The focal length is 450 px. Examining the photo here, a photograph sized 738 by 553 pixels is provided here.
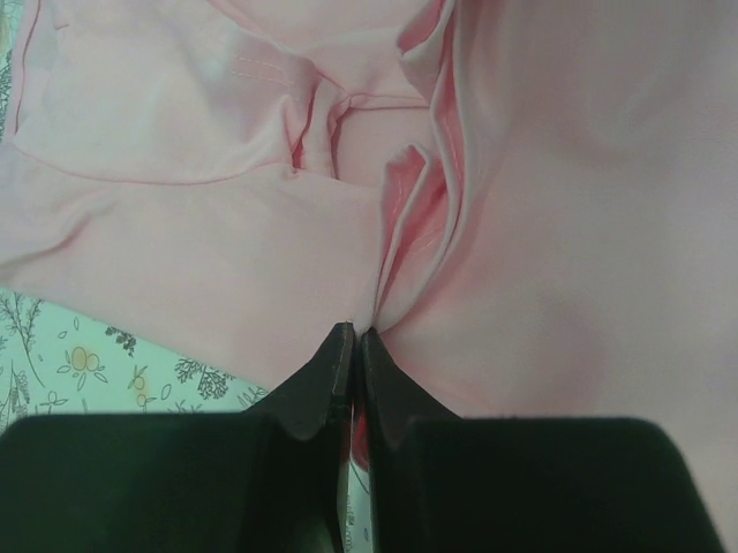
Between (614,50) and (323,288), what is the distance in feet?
0.472

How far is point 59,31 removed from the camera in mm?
253

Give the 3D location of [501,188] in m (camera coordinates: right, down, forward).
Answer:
(0.055, -0.036, 0.175)

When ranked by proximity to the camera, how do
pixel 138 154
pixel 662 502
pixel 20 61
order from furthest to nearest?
1. pixel 20 61
2. pixel 138 154
3. pixel 662 502

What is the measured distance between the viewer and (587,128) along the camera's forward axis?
0.540 ft

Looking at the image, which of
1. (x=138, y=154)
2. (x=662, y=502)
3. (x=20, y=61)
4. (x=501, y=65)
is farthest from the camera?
(x=20, y=61)

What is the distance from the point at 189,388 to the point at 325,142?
0.448 feet

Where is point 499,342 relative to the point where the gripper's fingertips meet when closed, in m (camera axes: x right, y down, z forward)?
(0.053, 0.005, 0.018)

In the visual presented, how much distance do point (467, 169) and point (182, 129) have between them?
0.467 ft

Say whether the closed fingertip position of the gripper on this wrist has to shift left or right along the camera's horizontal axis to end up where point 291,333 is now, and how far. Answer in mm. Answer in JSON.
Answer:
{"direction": "left", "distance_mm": 30}

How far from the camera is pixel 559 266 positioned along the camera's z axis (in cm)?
16.5

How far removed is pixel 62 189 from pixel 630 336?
0.282m

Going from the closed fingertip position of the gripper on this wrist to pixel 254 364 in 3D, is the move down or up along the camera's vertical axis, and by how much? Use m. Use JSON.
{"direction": "down", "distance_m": 0.021}

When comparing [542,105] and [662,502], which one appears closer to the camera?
[662,502]

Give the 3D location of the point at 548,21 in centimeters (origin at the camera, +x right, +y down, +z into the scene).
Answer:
(7.1, -9.8, 16.8)

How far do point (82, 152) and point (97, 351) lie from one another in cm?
10.9

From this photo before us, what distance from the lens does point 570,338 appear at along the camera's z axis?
16.2 centimetres

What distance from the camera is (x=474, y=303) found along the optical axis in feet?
0.564

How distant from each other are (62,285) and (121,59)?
128 millimetres

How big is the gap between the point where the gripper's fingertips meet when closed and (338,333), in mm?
18

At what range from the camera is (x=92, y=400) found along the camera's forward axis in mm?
244

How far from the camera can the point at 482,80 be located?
0.575 ft

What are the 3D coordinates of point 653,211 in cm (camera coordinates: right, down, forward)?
(10.4, -2.5, 15.9)

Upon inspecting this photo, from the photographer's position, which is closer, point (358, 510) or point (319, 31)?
point (358, 510)

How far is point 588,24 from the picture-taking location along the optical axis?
0.164 m

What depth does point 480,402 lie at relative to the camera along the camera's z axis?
0.562 ft

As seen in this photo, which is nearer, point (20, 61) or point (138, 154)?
point (138, 154)
